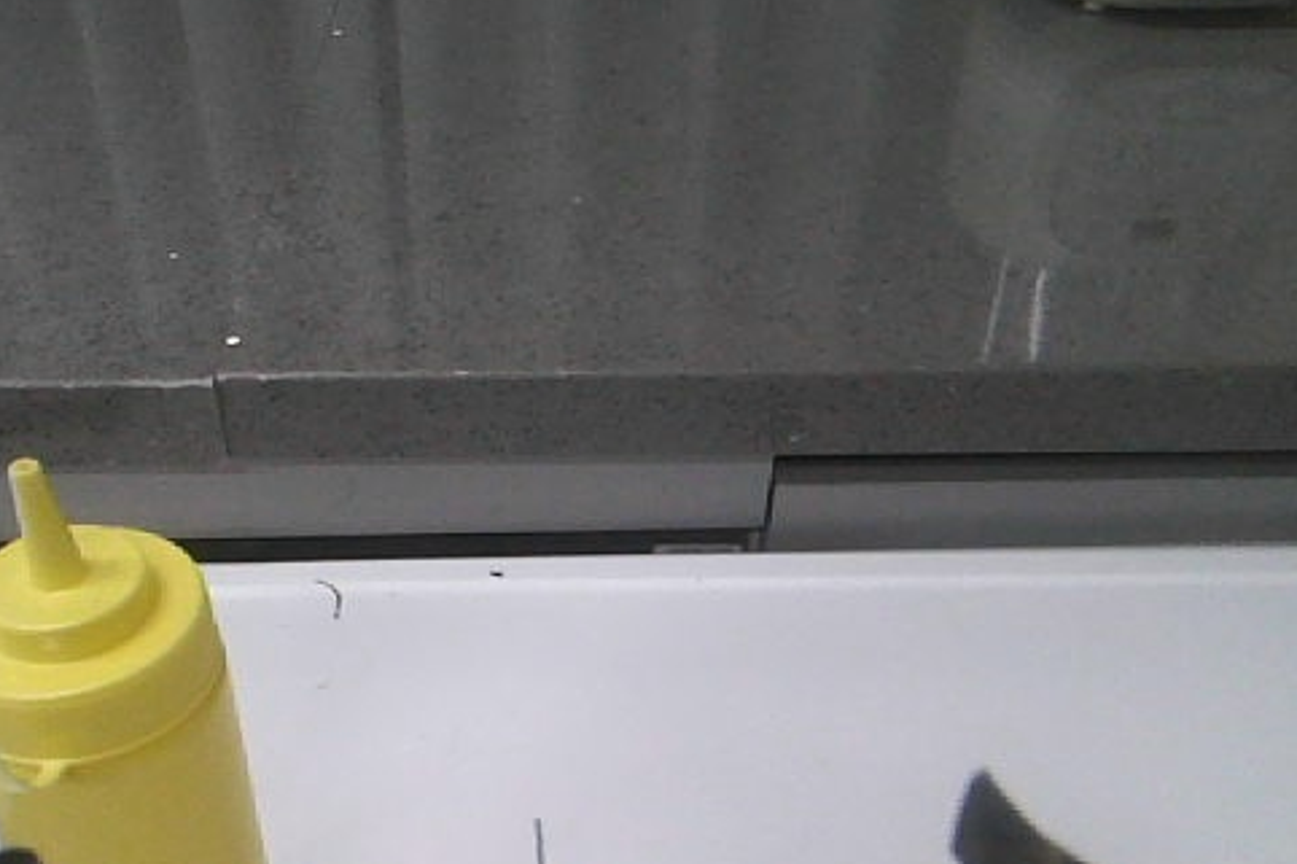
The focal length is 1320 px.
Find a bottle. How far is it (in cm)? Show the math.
Pixel: (73, 655)
Opposite edges: (1, 837), (236, 716)
Size in pixels = √((236 - 1)² + (837 - 716)²) = 264 px
Actual size ≈ 5.8 cm
Distance from the camera = focal length · actual size / size in pixels = 1320 · 5.8 / 264 = 29.0 cm
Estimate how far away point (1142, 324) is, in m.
0.53
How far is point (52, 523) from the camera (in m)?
0.28
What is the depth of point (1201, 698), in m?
0.50
